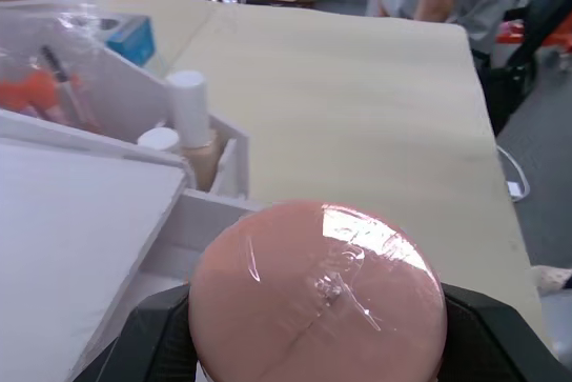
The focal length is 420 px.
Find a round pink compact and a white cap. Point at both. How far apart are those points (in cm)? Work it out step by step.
Round pink compact: at (318, 304), depth ≈ 8.6 cm
White cap: at (186, 86), depth ≈ 25.9 cm
Gap in the image plane ≈ 13.1 cm
Depth gap = 25.9 - 8.6 = 17.3 cm
Straight-line distance = sqrt(gap in the image plane^2 + depth gap^2) = sqrt(13.1^2 + 17.3^2) = 21.7 cm
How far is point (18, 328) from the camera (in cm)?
14.2
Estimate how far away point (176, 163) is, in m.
0.203
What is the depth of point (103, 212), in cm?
18.1
